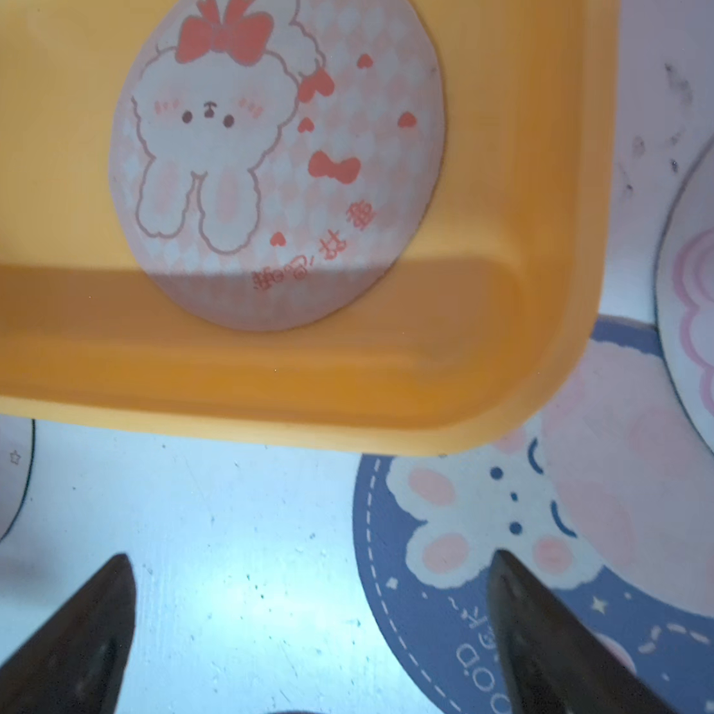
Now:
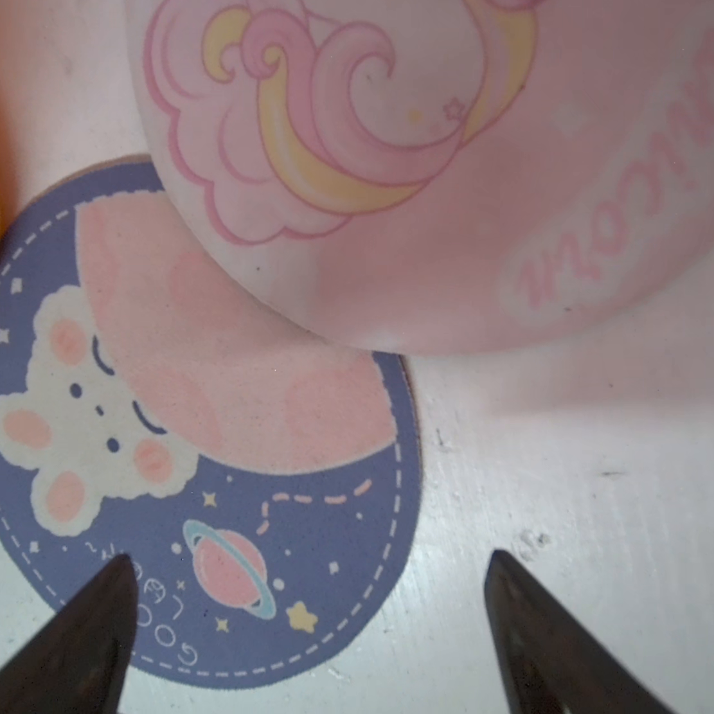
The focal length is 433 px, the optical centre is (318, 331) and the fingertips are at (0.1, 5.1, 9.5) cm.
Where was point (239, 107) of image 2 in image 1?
out of view
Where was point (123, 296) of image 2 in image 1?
[579, 418]
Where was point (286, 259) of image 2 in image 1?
out of view
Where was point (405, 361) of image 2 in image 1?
out of view
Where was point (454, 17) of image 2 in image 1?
out of view
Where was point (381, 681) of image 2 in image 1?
out of view
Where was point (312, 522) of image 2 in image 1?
[701, 660]
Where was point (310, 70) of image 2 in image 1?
out of view
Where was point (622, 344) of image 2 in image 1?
out of view
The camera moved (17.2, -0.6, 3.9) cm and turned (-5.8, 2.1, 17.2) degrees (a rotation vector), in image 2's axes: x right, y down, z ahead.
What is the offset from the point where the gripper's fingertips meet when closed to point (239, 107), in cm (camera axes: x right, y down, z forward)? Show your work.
Match in image 1: out of view, so can't triangulate
Depth ~ 12.6 cm
Right of the camera ~ -2.3 cm
Down from the camera ~ -6.1 cm
From the fingertips = (right, down, depth) - fingertips = (-2.3, -6.1, 12.6) - (0.1, 5.1, 9.5) = (-2.4, -11.2, 3.1) cm
If I closed now, would that point be between the fingertips? no
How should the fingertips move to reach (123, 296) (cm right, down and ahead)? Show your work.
Match in image 1: (579, 418)
Lens distortion: small
Corrected for the turn = (579, 418) rotated by (5.8, -2.1, -17.2) degrees = (564, 296)
Parallax in x = 564 - 123 = 441 px
Pixels from centre = 564 - 318 = 246 px
Depth = (focal length * move right - pixels from centre * move ahead) / parallax = (433 * 17.2 - 246 * 3.9) / 441 = (7447.6 - 959.4) / 441 = 6488.2 / 441 = 14.7 cm
Right of the camera = (x - centre x) * depth / focal length = (123 - 318) * 14.7 / 433 = -6.6 cm
Down from the camera = (y - centre y) * depth / focal length = (296 - 331) * 14.7 / 433 = -1.2 cm
From the fingertips = (right, down, depth) - fingertips = (-6.6, -1.2, 14.7) - (0.1, 5.1, 9.5) = (-6.7, -6.3, 5.2) cm
If I closed now, would that point be between the fingertips? no
